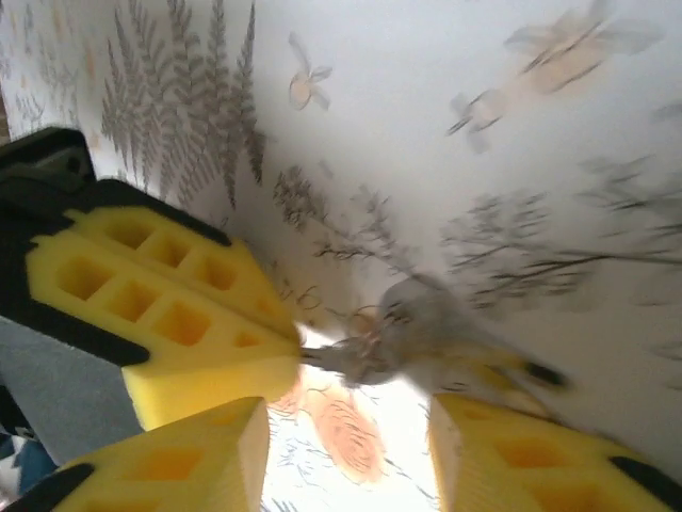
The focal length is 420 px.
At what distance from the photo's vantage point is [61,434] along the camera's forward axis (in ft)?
0.335

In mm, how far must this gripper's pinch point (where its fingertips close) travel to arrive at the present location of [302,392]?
45

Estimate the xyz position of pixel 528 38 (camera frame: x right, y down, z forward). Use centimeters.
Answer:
(3.0, -3.5, 6.7)

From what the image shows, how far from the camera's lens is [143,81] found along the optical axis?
6.96 inches

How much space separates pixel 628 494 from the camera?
0.055 m

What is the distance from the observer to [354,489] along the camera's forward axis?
125 mm

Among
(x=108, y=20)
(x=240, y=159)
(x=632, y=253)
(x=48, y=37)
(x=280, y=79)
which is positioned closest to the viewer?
(x=632, y=253)

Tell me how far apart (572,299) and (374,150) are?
51mm

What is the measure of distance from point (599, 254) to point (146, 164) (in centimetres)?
18.8

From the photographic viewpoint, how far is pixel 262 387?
0.099 m

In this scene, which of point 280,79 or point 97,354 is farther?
point 280,79

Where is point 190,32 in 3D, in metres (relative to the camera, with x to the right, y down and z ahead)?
(-0.053, -0.077, 0.141)

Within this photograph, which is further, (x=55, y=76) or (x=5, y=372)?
(x=55, y=76)

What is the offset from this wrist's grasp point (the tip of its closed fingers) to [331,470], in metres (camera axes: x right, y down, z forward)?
(-0.005, 0.033, 0.038)

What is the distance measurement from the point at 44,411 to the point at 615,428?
11.9 cm

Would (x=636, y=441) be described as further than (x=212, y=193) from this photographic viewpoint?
No

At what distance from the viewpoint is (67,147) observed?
5.25 inches

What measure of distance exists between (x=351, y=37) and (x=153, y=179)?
131 mm

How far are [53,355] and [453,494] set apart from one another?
81mm

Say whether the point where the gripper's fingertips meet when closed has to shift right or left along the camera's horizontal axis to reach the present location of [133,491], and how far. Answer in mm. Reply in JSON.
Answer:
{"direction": "left", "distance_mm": 31}

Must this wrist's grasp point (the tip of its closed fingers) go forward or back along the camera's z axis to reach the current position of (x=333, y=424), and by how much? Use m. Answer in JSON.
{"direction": "forward", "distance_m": 0.033}

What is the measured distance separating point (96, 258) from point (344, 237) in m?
0.058

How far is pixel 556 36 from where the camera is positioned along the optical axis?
0.064m

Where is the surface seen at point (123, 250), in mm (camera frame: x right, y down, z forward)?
(-52, -1, 98)

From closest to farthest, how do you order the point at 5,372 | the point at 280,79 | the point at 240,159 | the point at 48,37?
the point at 5,372 → the point at 280,79 → the point at 240,159 → the point at 48,37

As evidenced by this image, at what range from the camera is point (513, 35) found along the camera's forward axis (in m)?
0.068

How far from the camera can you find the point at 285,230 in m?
0.124
